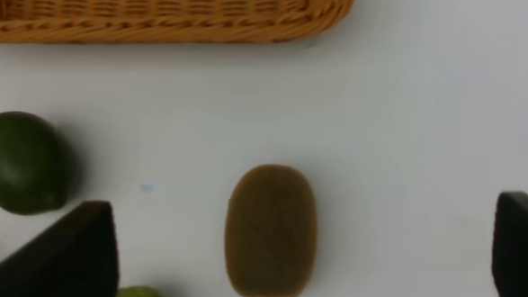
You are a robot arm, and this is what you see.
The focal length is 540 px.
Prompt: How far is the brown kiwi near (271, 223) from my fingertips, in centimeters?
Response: 19.2

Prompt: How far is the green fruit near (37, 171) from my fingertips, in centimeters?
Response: 26.0

